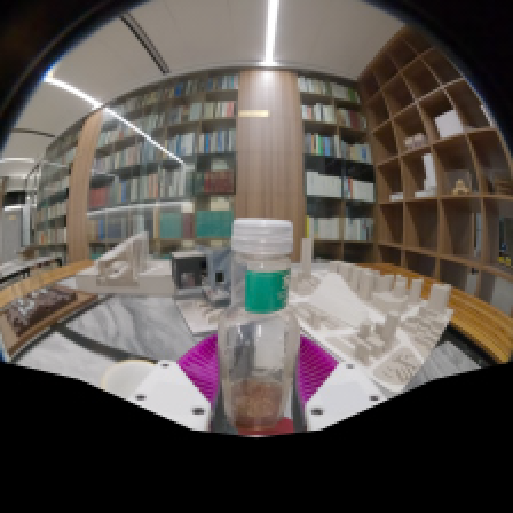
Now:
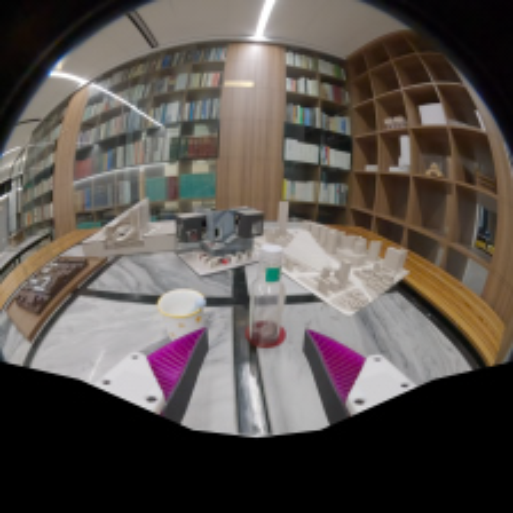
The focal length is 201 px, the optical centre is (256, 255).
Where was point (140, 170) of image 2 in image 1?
[155, 205]
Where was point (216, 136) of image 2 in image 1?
[233, 170]
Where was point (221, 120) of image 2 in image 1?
[237, 153]
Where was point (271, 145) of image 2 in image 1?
[291, 179]
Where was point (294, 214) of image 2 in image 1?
[318, 254]
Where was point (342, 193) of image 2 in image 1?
[368, 228]
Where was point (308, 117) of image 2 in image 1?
[327, 147]
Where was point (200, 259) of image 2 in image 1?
[198, 311]
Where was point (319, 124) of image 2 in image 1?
[339, 154]
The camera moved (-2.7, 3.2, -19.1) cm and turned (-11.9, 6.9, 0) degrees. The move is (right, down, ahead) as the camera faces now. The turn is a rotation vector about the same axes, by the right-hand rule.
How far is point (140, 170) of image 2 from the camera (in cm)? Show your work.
In image 1: (155, 205)
Lens distortion: too large to triangulate
Estimated depth ≈ 198.0 cm
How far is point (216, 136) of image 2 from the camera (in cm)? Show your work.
In image 1: (233, 170)
Lens distortion: too large to triangulate
Estimated depth ≈ 205.7 cm
